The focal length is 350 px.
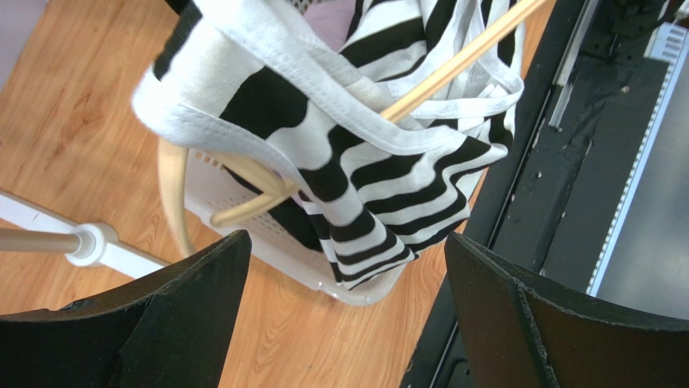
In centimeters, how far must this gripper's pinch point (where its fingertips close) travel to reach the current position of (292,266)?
20.6

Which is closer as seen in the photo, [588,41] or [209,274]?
[209,274]

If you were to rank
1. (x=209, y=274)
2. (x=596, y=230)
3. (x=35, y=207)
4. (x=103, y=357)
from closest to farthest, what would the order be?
(x=103, y=357) → (x=209, y=274) → (x=596, y=230) → (x=35, y=207)

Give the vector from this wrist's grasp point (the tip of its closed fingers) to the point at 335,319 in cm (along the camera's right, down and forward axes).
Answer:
(-1.7, 13.4, 28.8)

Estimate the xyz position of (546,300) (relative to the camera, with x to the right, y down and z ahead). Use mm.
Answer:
(44, 23, 77)

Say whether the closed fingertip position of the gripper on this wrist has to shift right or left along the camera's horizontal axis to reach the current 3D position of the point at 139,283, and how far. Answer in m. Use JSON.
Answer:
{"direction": "left", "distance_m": 0.054}

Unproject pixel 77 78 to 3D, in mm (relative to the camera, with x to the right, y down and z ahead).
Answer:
(-406, -177, 516)

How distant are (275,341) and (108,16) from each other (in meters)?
0.537

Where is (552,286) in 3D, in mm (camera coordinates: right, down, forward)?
(53, 23, 90)

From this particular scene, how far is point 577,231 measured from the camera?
41.5cm

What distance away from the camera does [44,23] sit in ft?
1.749

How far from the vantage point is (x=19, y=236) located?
366 mm

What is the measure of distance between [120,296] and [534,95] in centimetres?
49.9

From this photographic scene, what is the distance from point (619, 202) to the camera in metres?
0.415

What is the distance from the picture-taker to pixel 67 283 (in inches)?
18.84

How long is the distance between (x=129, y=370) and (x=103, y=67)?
23.47 inches

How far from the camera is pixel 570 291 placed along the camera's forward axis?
0.088 meters

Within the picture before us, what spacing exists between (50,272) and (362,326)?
440 mm

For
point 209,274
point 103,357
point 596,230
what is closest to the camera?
point 103,357

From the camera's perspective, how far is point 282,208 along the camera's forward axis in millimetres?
365

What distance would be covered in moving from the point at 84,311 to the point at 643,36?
0.601 m

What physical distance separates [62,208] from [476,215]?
57.2cm

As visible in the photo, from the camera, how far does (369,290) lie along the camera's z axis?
1.093 ft

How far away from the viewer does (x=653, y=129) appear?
1.385 ft

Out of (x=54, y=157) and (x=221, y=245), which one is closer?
(x=221, y=245)

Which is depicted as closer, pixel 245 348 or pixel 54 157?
pixel 245 348

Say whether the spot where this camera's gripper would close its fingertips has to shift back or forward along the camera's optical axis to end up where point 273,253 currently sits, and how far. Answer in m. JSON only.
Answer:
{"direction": "forward", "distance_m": 0.197}
